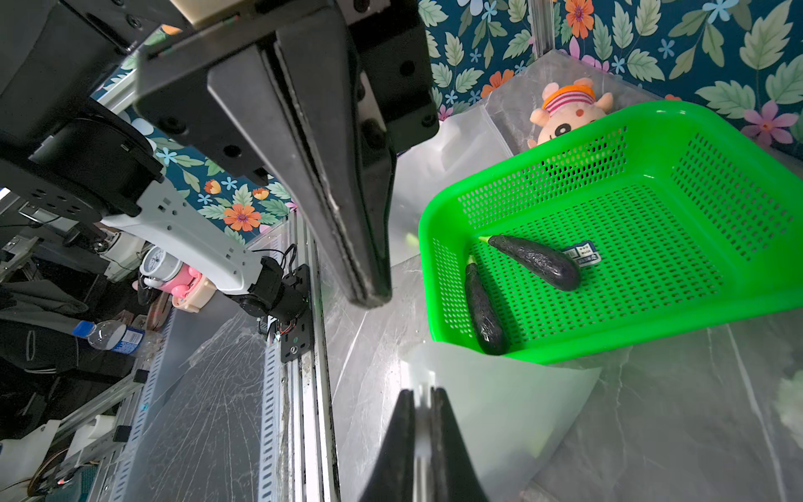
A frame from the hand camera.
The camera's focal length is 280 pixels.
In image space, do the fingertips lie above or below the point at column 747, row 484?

above

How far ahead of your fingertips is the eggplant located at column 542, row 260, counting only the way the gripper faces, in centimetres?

27.9 centimetres

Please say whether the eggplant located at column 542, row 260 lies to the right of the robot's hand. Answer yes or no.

yes

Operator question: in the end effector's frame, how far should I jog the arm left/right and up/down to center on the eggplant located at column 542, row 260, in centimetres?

17.3 centimetres to the right, then 10.4 centimetres down

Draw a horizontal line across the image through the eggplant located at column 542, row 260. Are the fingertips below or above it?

below

